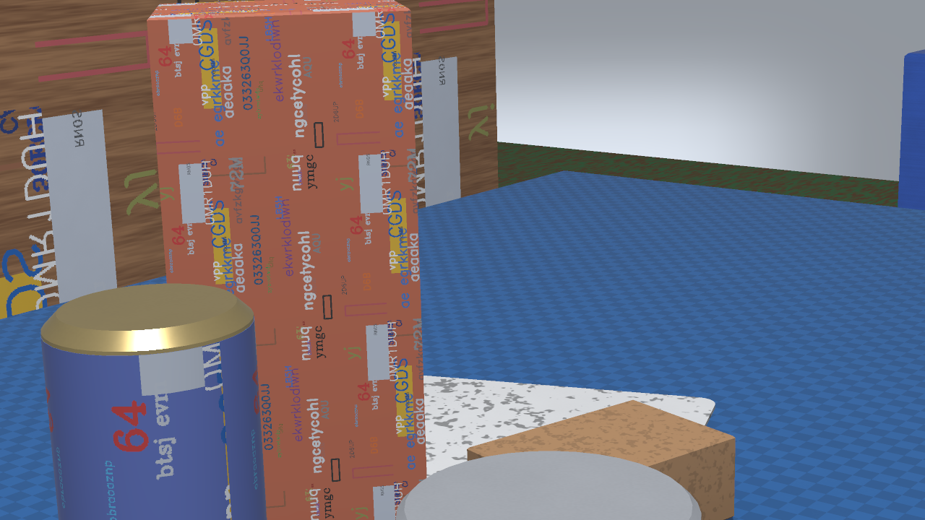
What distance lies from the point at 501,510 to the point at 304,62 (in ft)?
0.57

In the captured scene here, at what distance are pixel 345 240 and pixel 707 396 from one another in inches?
11.63

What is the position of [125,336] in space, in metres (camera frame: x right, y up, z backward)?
(-0.080, -0.018, -0.350)

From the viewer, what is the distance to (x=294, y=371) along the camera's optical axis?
18.56 inches

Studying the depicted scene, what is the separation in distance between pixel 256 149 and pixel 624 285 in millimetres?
491

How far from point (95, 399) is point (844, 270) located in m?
0.67

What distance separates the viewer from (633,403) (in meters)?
0.59

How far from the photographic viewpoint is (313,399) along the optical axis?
0.47m

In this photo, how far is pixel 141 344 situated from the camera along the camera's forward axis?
1.146ft

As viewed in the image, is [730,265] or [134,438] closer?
[134,438]

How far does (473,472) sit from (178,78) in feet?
0.54

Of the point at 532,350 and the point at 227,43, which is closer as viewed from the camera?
the point at 227,43

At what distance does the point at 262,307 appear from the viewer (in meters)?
0.47

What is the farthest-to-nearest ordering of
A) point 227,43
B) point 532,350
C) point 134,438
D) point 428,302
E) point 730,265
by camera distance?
point 730,265
point 428,302
point 532,350
point 227,43
point 134,438

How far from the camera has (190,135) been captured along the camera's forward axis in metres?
0.45

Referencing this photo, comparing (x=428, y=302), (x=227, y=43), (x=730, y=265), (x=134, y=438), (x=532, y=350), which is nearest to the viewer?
(x=134, y=438)

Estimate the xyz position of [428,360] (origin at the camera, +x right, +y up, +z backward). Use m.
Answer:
(-0.018, -0.053, -0.775)

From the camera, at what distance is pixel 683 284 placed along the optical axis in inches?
35.90

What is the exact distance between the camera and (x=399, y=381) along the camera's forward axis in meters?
0.48

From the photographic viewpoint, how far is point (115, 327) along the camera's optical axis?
0.35m

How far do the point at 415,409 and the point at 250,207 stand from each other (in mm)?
86

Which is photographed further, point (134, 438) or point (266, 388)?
point (266, 388)

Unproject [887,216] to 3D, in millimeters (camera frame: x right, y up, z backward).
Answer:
(315, 32, -1090)
